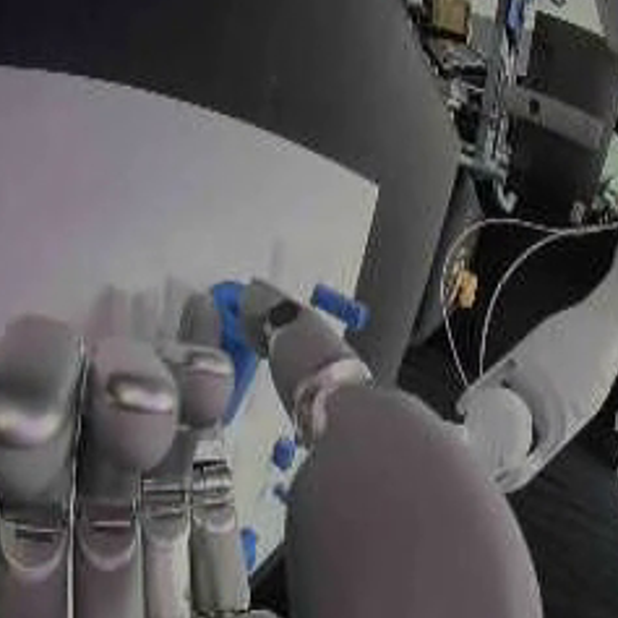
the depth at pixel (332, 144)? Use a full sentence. Looking through the camera, pixel (332, 144) is about 9.8 inches away.
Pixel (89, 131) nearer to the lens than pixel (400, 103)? Yes.
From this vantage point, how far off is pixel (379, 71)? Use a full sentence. The range from the camera to pixel (379, 71) is 11.0 inches.
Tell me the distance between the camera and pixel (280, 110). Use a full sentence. The scene depth at pixel (280, 110) is 7.6 inches.
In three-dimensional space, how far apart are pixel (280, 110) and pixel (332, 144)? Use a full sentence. The estimated distance from pixel (332, 144) to pixel (280, 110) is 2.6 inches.
